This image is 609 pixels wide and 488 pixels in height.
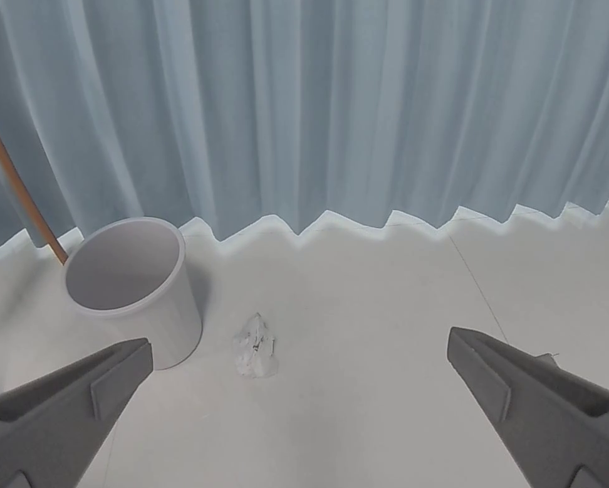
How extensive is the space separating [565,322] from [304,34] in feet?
2.779

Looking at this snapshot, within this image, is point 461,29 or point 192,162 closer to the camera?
point 461,29

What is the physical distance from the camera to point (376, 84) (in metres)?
0.602

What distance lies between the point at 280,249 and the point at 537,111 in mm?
739

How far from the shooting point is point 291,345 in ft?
2.190

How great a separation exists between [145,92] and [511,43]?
0.811 meters

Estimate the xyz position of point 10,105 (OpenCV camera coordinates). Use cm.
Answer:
(-70.8, -29.6, 55.2)

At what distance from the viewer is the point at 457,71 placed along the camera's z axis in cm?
57.6

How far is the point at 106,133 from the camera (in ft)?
1.993

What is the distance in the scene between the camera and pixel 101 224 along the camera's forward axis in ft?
2.621

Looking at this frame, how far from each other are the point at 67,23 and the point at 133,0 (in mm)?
179

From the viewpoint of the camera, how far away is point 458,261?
800mm

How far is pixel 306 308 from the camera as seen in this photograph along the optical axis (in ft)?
2.397

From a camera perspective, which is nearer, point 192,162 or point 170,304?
point 170,304

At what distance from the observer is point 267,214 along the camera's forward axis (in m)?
0.897

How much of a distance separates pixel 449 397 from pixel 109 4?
0.989 m

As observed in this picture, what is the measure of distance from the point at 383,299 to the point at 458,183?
343mm

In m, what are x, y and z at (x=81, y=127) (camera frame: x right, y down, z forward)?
(-0.538, -0.257, 0.640)

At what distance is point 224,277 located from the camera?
79.5 cm

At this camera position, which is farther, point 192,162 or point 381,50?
point 192,162

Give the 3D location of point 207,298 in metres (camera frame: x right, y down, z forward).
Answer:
(-0.226, 0.132, 0.749)
